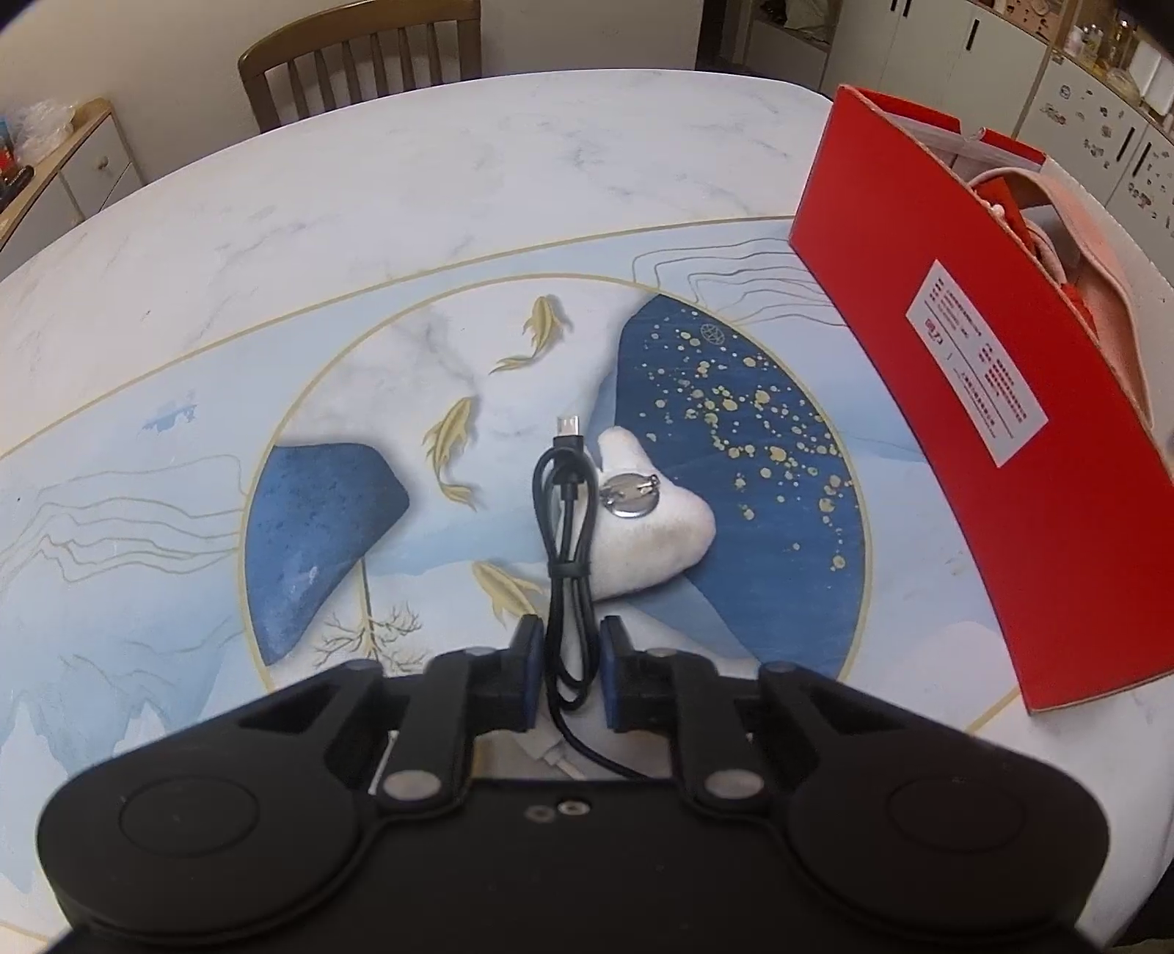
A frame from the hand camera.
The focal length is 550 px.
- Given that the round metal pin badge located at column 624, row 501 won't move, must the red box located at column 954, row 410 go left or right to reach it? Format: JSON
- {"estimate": "left"}
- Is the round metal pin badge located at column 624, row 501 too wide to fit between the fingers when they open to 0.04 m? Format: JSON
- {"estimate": false}
